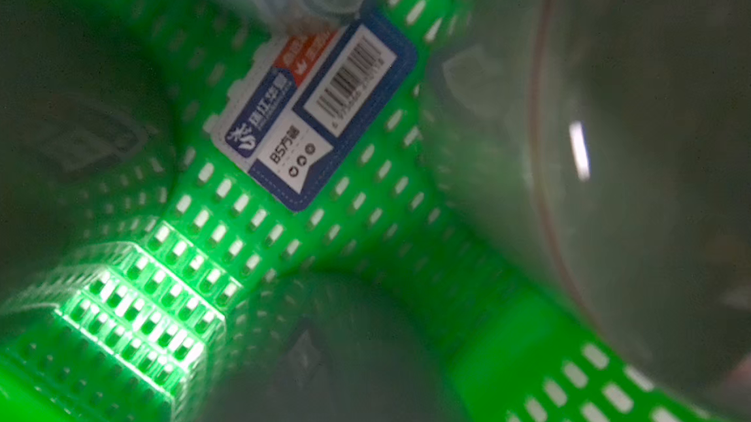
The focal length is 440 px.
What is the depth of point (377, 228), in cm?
13.3
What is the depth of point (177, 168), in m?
0.129
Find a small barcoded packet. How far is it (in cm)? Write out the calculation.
Pixel: (319, 85)
Edges: (257, 53), (363, 133)
Size in the image = √((363 - 257)² + (133 - 53)²) = 133 px
Real size ≈ 3.5 cm
Depth = focal length × real size / size in the image = 440 × 3.5 / 133 = 11.6 cm
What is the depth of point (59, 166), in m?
0.071
